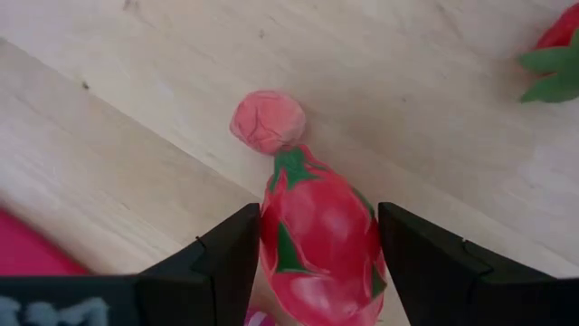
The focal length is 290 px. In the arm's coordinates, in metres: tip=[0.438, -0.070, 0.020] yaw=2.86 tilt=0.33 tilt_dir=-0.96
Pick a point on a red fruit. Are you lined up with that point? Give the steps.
Red fruit: at (322, 259)
Going straight down, the gripper lands at: (319, 214)
Gap right in the picture ~ 0.004 m
Gap up in the picture ~ -0.007 m
Picture right, in the arm's axes = (cos(yaw), sin(yaw)) = (cos(2.86), sin(2.86)) = (-0.961, 0.278)
Picture up, in the arm's axes = (-sin(yaw), cos(yaw)) = (-0.278, -0.961)
Move = gap right * picture right + gap up * picture up = 0.004 * (-0.961, 0.278) + (-0.007) * (-0.278, -0.961) = (-0.002, 0.008) m
New position = tip + move = (0.438, -0.070) + (-0.002, 0.008) = (0.436, -0.062) m
Distance to move = sqrt((-0.002)**2 + 0.008**2) = 0.008 m
Lined up (within 0.02 m)? 0.008 < 0.02, so yes
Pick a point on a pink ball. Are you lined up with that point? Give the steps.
Pink ball: at (268, 121)
Going straight down, the gripper lands at: (319, 214)
Gap right in the picture ~ -0.021 m
Gap up in the picture ~ 0.034 m
Picture right, in the arm's axes = (cos(yaw), sin(yaw)) = (cos(2.86), sin(2.86)) = (-0.961, 0.278)
Picture up, in the arm's axes = (-sin(yaw), cos(yaw)) = (-0.278, -0.961)
Move = gap right * picture right + gap up * picture up = -0.021 * (-0.961, 0.278) + 0.034 * (-0.278, -0.961) = (0.011, -0.039) m
New position = tip + move = (0.438, -0.070) + (0.011, -0.039) = (0.449, -0.109) m
Distance to move = sqrt(0.011**2 + (-0.039)**2) = 0.041 m
Lined up (within 0.02 m)? 0.041 >= 0.02, so no
